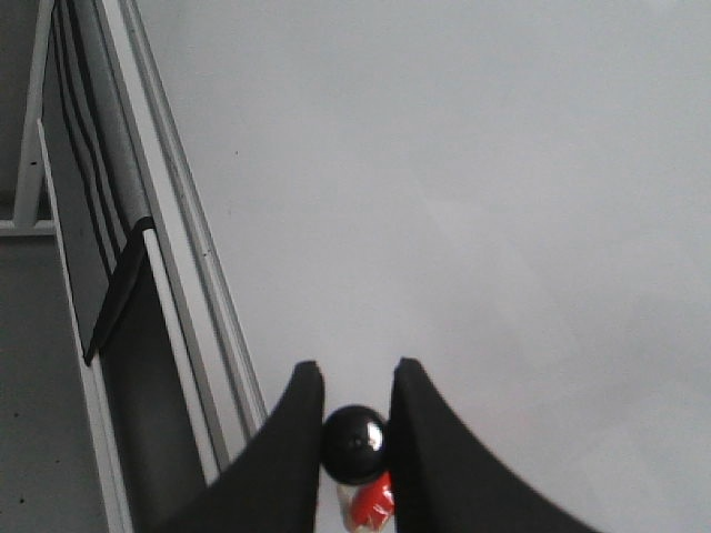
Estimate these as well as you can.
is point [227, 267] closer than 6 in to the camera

No

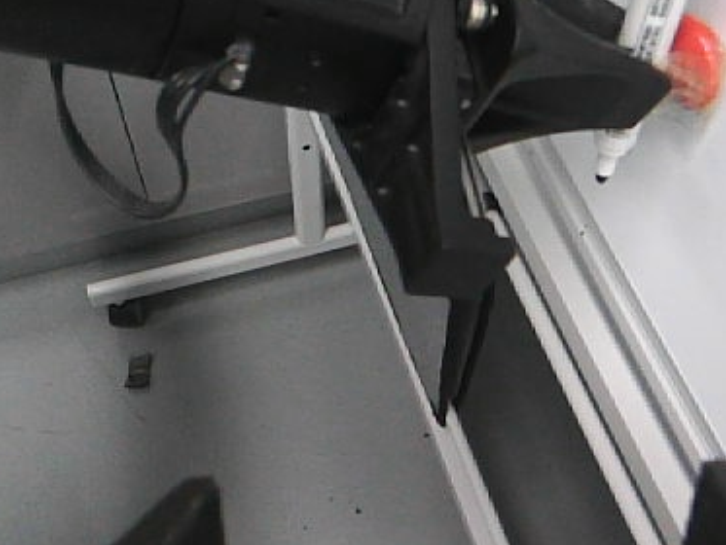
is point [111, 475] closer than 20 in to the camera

No

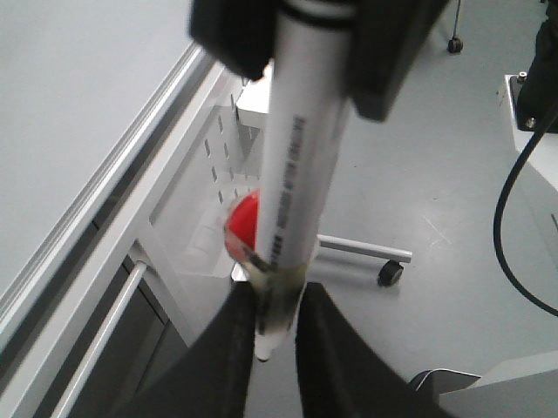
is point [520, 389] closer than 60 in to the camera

Yes

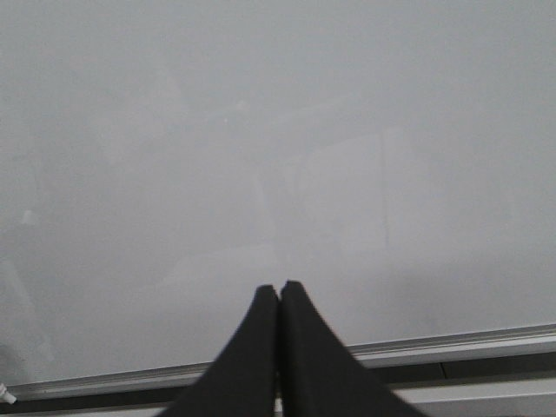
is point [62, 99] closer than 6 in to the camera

No

